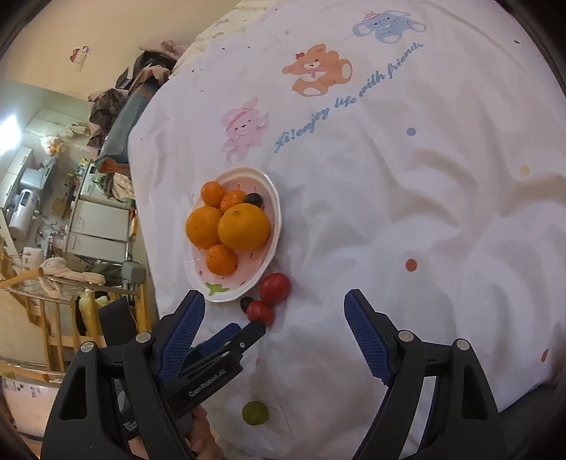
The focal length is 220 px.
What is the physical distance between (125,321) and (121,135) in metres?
0.638

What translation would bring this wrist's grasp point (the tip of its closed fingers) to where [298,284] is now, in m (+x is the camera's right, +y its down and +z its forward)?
(0.024, 0.016, 0.100)

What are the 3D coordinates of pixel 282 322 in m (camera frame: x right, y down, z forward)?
(0.009, 0.096, 0.227)

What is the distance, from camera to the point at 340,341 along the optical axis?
0.174 metres

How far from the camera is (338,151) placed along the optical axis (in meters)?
0.225

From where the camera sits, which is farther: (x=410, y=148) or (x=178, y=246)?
(x=178, y=246)

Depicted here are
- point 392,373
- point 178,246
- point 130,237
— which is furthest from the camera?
point 130,237

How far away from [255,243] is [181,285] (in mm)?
181

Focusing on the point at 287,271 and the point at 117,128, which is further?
the point at 117,128

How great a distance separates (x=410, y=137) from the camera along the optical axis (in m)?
0.170

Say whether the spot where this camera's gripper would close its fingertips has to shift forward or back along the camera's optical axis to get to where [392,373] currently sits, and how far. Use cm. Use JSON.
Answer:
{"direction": "back", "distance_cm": 7.2}

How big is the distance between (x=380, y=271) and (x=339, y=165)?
12.0 centimetres

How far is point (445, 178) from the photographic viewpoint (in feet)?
0.478

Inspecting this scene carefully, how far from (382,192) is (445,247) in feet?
0.264

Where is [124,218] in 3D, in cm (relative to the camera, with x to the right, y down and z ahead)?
(-189.4, -20.9, 229.0)

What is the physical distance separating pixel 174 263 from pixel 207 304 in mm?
116

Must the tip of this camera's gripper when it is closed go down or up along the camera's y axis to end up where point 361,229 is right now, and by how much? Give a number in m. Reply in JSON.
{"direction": "up", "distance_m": 0.042}

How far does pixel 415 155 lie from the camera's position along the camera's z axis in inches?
6.55

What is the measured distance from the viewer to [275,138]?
0.960 ft

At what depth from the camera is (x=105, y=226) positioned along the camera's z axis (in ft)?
6.664

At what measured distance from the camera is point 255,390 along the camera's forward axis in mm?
215

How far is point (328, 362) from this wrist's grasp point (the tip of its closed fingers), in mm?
105

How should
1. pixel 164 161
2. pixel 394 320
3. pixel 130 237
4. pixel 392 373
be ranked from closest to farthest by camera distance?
pixel 392 373 → pixel 394 320 → pixel 164 161 → pixel 130 237

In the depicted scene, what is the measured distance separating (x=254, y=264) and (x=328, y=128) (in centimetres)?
19.5

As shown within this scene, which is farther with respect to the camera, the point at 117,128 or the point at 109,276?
the point at 109,276

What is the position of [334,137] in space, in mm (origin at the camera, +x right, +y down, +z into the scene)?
(70, -115, 232)

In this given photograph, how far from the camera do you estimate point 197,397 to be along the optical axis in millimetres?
114
